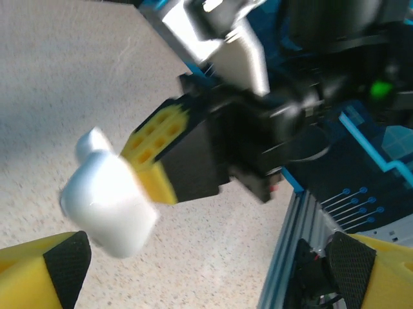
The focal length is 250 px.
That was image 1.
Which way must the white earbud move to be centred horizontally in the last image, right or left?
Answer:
Right
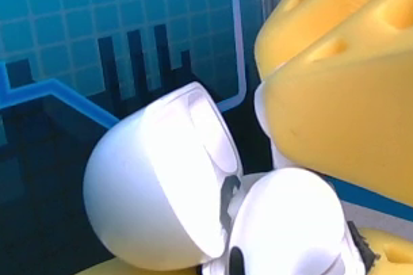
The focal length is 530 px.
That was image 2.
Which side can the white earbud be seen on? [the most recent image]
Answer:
Right
